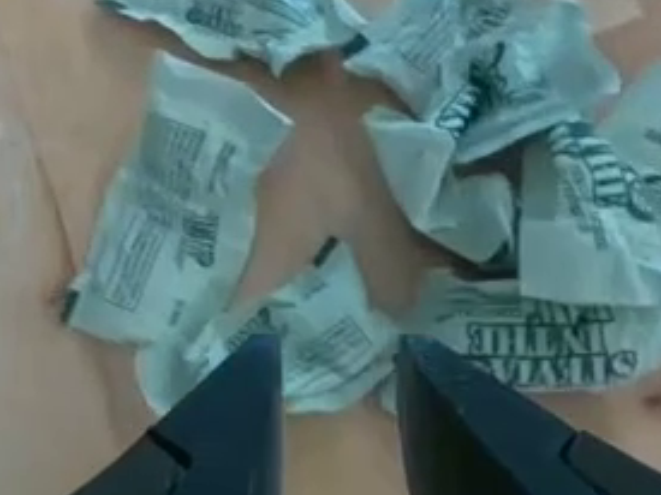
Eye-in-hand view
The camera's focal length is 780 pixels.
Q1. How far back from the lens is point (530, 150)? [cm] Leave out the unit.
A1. 14.0

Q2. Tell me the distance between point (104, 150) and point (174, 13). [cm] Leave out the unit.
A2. 3.2

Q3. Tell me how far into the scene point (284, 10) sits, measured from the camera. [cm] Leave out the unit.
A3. 16.0

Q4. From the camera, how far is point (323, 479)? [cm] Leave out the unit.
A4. 15.1

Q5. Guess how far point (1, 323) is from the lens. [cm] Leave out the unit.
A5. 15.5

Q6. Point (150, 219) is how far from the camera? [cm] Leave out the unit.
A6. 15.4

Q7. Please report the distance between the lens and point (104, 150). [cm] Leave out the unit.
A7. 16.2

